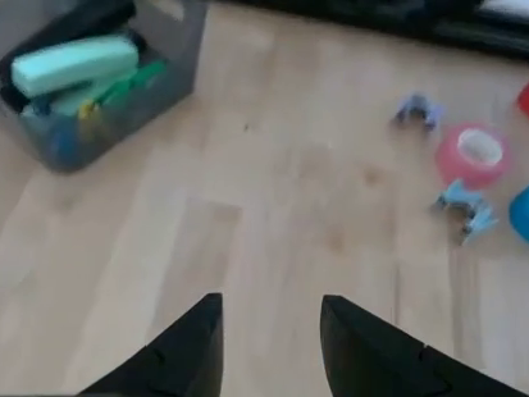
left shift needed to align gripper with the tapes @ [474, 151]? No.
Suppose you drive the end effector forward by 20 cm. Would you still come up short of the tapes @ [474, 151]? Yes.
